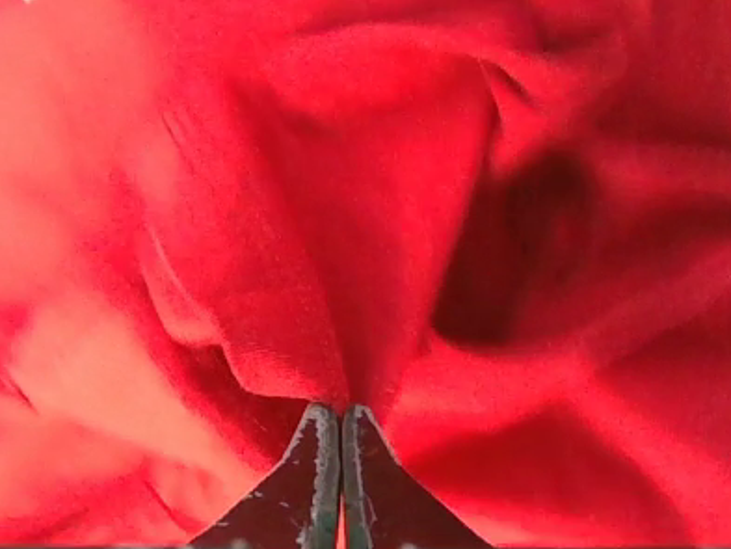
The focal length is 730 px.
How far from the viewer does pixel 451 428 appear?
0.590 ft

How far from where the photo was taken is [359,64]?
0.560ft

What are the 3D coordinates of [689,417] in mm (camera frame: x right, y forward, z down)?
(71, 158, 31)

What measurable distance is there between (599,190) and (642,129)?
0.65 inches

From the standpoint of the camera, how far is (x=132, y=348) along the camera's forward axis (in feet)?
0.626

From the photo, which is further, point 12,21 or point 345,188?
point 12,21

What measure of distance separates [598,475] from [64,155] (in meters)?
0.169

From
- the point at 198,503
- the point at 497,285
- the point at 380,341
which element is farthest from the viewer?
the point at 198,503

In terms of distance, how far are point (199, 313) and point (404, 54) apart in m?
0.076

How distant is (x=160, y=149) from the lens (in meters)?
0.185

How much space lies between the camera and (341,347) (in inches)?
6.25

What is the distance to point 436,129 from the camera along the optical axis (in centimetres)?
17.1

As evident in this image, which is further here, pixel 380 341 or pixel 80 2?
pixel 80 2

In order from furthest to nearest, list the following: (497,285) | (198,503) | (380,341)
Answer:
(198,503) > (497,285) > (380,341)

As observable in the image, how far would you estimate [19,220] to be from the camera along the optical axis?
0.222m

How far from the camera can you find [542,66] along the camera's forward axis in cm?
16.3

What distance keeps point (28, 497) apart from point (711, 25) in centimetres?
26.3

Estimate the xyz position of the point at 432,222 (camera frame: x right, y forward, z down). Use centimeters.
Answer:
(1.5, 16.7, -1.2)

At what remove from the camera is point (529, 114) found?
17.0cm

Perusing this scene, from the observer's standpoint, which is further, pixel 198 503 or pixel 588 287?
pixel 198 503

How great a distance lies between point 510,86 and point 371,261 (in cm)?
5.1

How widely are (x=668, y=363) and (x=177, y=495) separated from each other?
163mm

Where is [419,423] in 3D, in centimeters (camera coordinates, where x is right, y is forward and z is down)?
(1.3, 17.9, 3.7)
